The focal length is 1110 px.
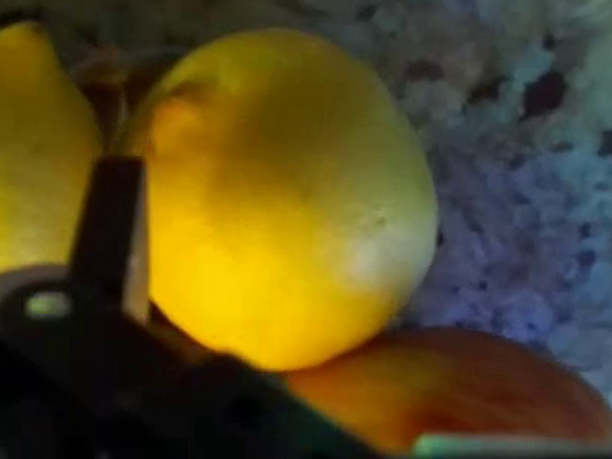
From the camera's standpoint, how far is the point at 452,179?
0.242 meters

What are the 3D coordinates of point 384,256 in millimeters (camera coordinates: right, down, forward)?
(13, 4, 191)

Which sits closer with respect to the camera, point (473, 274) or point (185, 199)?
point (185, 199)

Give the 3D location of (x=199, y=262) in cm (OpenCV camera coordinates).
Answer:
(-1.8, 0.5, 18.4)

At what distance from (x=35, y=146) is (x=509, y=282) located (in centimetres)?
12.3

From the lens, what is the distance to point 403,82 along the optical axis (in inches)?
9.03

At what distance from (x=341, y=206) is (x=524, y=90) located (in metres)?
0.068

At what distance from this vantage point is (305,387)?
0.201m

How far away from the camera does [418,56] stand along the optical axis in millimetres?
227

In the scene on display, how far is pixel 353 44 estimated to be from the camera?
0.735 ft

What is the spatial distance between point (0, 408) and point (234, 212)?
0.235ft

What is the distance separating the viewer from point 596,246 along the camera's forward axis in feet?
0.828

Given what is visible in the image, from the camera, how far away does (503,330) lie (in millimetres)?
262

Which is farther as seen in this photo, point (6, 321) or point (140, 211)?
point (140, 211)

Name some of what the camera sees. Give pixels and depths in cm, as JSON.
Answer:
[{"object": "red-orange apple", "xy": [482, 380], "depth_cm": 19.3}]

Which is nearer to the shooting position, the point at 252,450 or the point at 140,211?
the point at 252,450

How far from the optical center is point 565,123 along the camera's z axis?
238 millimetres

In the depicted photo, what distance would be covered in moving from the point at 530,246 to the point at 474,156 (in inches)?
1.04
